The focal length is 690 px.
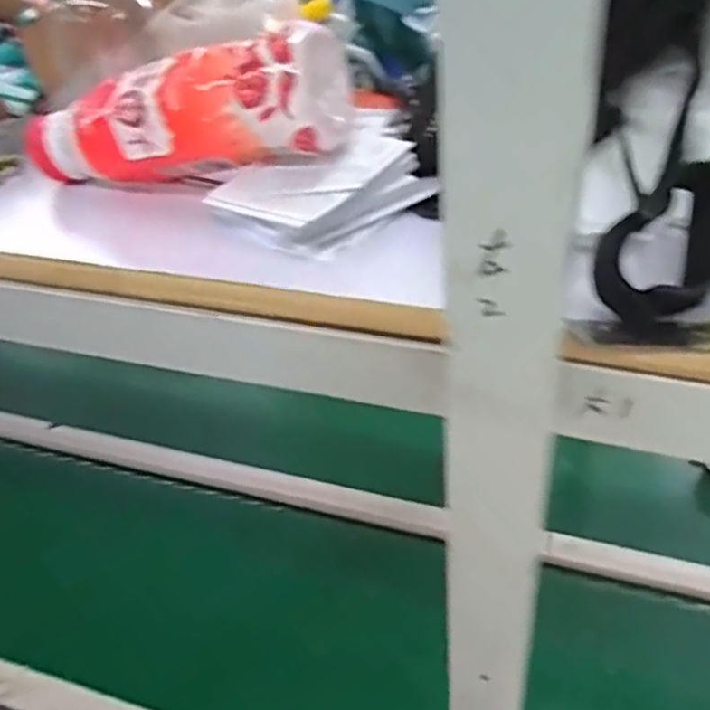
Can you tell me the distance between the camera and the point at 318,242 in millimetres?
357

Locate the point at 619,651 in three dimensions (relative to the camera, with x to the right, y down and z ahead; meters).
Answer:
(0.286, 0.321, 0.717)

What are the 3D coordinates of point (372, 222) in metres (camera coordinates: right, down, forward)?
(0.010, -0.071, 0.369)

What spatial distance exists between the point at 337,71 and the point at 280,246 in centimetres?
10.3

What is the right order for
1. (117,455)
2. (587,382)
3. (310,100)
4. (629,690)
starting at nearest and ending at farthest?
(587,382)
(310,100)
(629,690)
(117,455)

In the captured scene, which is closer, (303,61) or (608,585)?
(303,61)

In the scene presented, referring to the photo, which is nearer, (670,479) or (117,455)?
(670,479)

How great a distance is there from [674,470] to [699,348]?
751 millimetres

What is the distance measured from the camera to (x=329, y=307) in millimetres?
312

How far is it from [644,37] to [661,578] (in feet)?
2.116

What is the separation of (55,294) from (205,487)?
65.2cm

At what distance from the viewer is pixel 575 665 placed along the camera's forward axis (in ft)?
2.361

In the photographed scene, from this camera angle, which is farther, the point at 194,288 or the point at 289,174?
the point at 289,174

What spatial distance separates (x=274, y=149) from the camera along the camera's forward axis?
1.235ft

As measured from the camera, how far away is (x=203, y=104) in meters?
0.370

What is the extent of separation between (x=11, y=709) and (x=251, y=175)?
0.669m

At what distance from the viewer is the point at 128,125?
0.393m

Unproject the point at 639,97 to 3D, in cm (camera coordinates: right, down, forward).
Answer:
(15.1, -13.7, 36.2)

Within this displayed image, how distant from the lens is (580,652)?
72.7 centimetres

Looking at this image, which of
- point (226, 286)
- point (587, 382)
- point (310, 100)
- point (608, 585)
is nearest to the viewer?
point (587, 382)

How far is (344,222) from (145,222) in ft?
0.467

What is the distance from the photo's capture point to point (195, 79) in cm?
37.5

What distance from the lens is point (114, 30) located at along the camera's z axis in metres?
0.453
